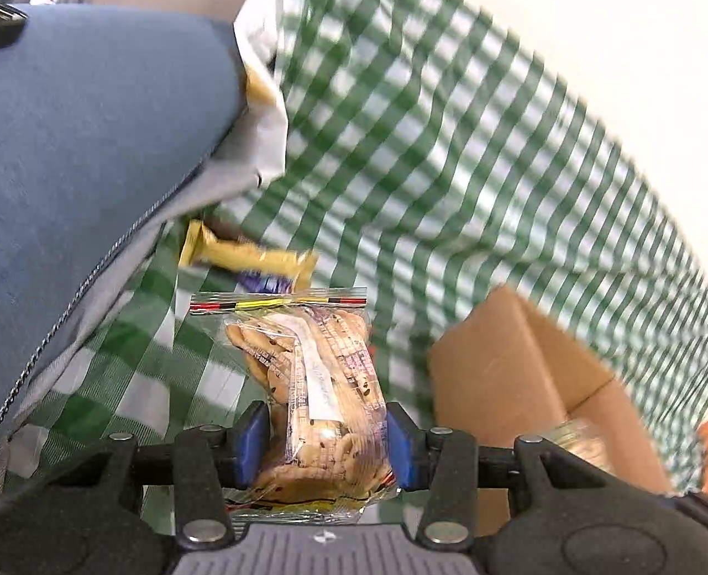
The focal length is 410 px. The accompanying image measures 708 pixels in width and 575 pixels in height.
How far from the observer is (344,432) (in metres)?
0.134

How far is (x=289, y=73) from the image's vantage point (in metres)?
0.491

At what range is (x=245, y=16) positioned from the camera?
1.322 ft

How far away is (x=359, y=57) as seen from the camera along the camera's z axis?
1.707 feet

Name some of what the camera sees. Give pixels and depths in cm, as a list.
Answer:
- yellow wrapped bar (250, 258): 34.7 cm
- green checked cloth (449, 163): 60.7 cm
- blue zipped bag (34, 163): 11.8 cm

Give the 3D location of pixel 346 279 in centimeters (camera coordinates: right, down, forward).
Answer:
(-0.9, -1.0, 49.1)

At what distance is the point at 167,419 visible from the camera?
8.28 inches

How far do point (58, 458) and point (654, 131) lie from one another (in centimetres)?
114.2

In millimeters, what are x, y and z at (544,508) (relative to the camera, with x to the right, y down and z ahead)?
(35, 39, 61)

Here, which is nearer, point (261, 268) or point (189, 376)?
point (189, 376)

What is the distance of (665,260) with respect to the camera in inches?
30.70

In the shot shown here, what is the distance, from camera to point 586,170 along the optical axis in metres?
0.669

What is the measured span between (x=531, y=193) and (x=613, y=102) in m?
0.355

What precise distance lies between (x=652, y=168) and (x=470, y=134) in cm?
56.0

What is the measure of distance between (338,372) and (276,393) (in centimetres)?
2.6

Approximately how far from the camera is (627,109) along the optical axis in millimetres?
712

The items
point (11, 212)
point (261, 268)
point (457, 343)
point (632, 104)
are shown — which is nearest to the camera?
point (11, 212)
